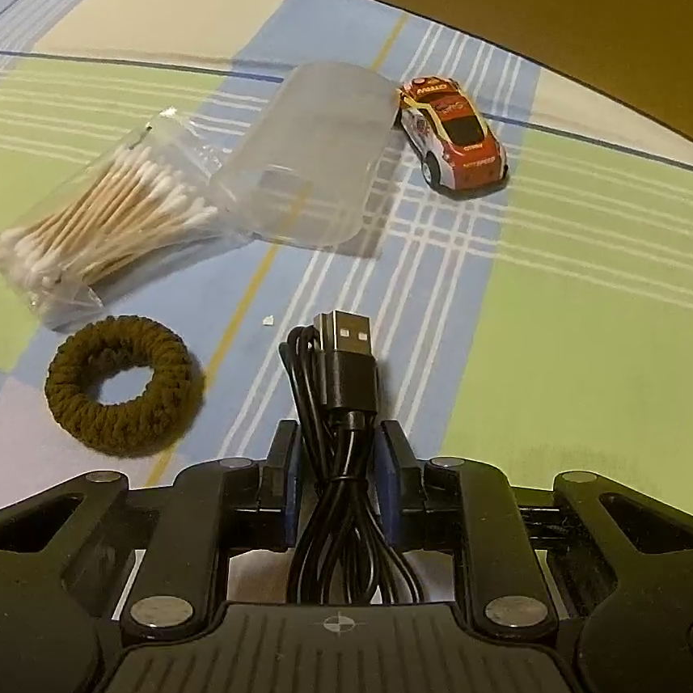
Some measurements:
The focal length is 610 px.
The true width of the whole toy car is 29 mm.
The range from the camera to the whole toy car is 216 mm.
